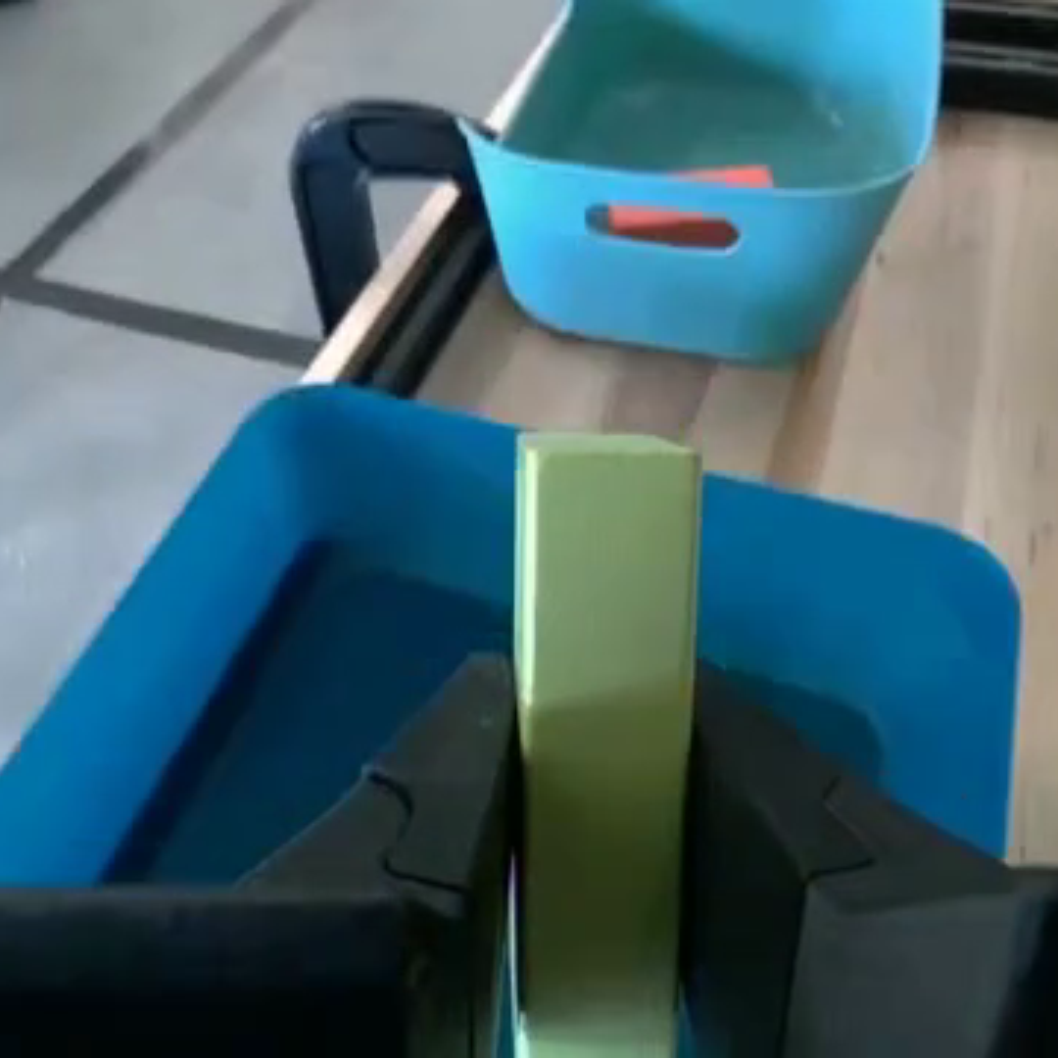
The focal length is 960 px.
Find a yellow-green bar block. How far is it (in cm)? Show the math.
Position in the image: (603, 636)
Edge pixels: (518, 745), (689, 745)
Apparent span = 689 - 518 = 171 px
Real span ~ 1.5 cm
Depth = focal length * real span / apparent span = 960 * 1.5 / 171 = 8.4 cm
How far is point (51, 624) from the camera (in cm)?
133.6
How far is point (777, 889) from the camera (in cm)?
6.2
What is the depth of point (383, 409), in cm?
24.4
